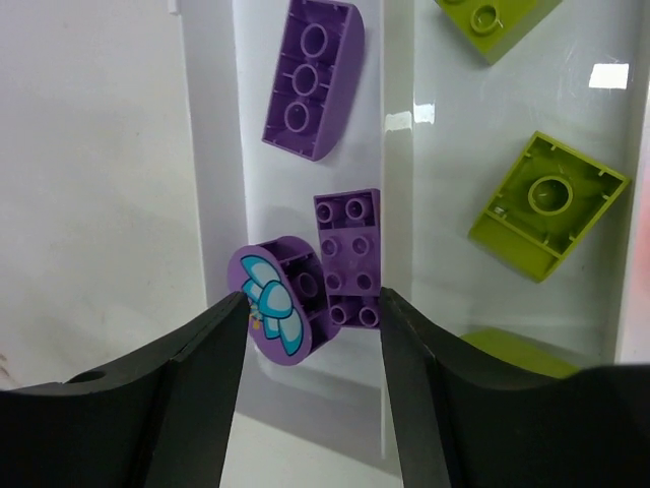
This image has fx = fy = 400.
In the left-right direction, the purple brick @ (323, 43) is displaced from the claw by 4 millimeters right.
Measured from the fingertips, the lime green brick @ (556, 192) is 92 millimeters away.
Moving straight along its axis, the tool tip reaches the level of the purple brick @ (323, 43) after 95 millimeters.
